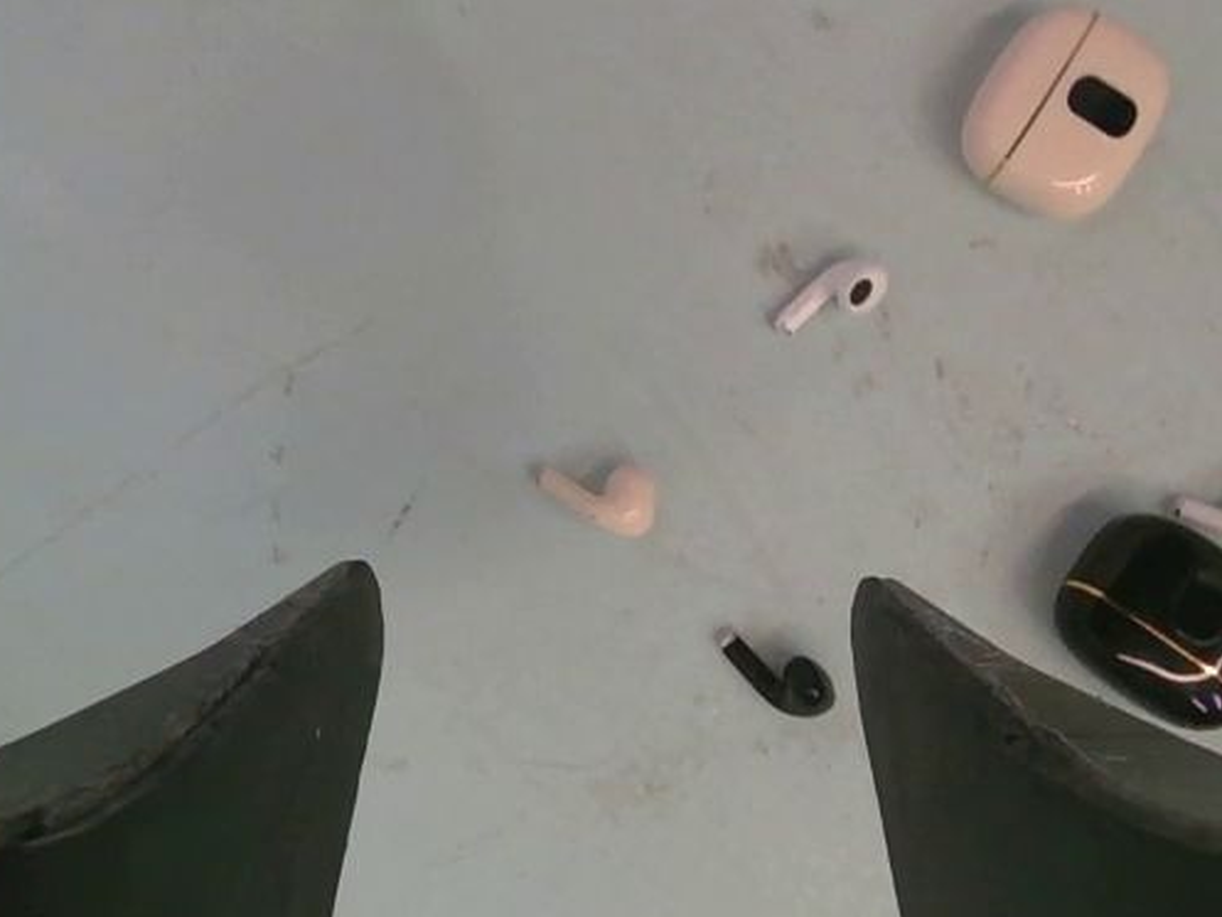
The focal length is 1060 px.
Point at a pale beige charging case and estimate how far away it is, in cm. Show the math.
Location: (1060, 124)
Edge pixels: (1011, 198), (1121, 26)
Size in pixels = sqrt((1121 - 1011)**2 + (198 - 26)**2) = 204 px
Real size ~ 5.3 cm
Depth = focal length * real size / size in pixels = 1060 * 5.3 / 204 = 27.5 cm
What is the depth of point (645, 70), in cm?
29.6
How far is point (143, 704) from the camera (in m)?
0.097
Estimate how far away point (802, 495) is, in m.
0.283
